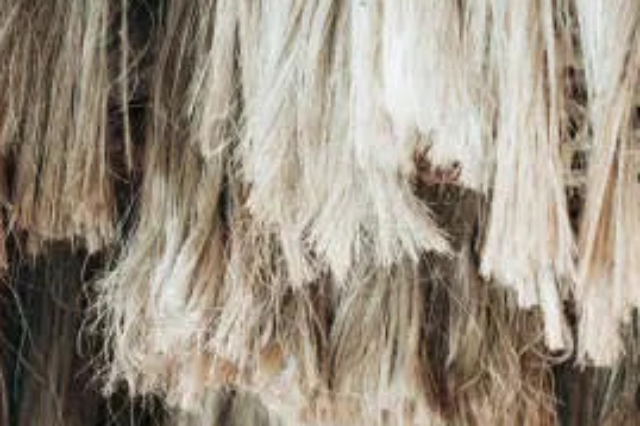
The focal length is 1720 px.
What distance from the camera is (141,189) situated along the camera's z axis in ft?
6.39

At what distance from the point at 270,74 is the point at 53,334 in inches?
38.6

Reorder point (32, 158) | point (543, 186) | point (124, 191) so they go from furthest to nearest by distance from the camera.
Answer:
point (124, 191) → point (32, 158) → point (543, 186)

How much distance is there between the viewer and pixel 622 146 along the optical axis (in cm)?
158

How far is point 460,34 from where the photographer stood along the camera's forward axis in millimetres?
1532

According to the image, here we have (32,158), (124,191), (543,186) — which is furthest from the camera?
(124,191)

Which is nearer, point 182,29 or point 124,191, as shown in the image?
point 182,29

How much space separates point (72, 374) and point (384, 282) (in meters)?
0.73

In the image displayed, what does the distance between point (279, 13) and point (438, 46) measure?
9.1 inches

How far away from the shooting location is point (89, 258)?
8.28 feet

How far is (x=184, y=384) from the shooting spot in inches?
72.0

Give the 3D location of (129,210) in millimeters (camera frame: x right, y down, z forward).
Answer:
(-222, -3, 2008)

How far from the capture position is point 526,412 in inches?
81.9

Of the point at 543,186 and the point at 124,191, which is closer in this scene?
the point at 543,186

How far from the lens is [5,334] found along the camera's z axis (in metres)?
2.58

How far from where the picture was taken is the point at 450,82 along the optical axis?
150 cm

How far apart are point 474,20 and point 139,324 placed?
0.55 meters

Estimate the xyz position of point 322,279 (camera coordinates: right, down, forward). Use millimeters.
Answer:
(2, 76, 1961)

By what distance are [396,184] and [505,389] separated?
0.51m

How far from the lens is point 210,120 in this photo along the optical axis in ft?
5.89

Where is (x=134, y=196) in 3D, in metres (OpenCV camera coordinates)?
(-0.22, -0.02, 2.04)

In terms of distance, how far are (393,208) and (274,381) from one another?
37 cm

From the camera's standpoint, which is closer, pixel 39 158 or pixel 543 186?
pixel 543 186
